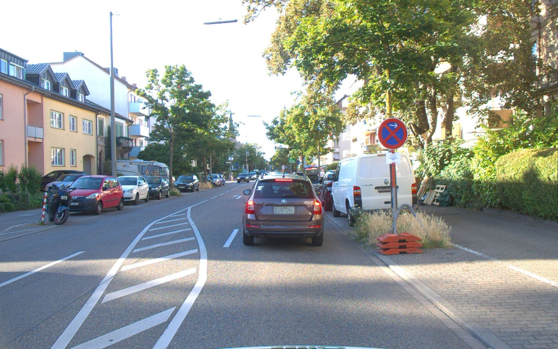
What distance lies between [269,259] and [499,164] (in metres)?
8.69

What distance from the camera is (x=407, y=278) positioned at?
272 inches

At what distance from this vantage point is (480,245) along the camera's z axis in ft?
30.9

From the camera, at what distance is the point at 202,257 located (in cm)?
859

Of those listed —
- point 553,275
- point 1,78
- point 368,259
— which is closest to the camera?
point 553,275

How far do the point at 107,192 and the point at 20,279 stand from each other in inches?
517

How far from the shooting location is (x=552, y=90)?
21567 millimetres

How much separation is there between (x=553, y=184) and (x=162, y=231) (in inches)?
386

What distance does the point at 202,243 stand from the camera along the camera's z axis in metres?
10.4

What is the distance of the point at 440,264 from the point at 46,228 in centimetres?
1200

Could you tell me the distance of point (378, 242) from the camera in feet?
32.4

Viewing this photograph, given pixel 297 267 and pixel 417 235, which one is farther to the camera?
pixel 417 235

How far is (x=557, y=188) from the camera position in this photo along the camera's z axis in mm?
11045

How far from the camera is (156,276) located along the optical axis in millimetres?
7032

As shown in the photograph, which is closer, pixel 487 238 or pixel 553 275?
pixel 553 275

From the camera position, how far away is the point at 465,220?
13.5 m

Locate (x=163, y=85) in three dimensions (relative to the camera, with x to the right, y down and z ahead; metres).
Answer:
(-8.41, -5.74, 32.80)

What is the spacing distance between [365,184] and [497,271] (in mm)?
5990

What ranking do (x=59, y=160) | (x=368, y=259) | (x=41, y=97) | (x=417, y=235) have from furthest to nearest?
1. (x=59, y=160)
2. (x=41, y=97)
3. (x=417, y=235)
4. (x=368, y=259)

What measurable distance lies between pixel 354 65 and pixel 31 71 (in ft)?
117

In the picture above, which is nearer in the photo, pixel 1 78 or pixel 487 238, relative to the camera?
pixel 487 238

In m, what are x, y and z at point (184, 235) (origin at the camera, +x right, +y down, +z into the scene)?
(-2.47, 1.51, 11.68)

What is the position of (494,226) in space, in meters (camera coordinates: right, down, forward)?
(5.42, 1.33, 12.07)
